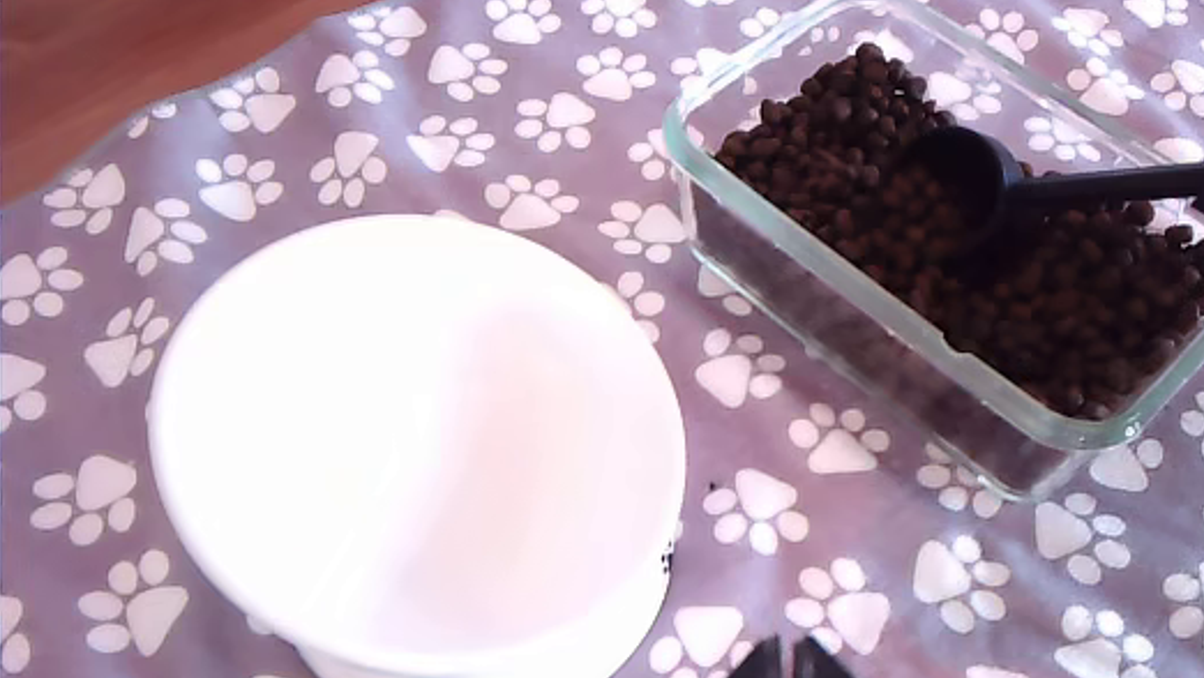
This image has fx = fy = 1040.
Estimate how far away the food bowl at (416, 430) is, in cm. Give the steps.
True size ≈ 14.9 cm
Edge pixels: (226, 275), (640, 639)
Size in the image = √((640 - 226)² + (639 - 275)²) = 551 px
Distance = focal length × true size / size in the image = 1040 × 14.9 / 551 = 28.1 cm
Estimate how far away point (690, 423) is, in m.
0.36
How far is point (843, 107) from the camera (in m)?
0.38
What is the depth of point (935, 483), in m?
0.35
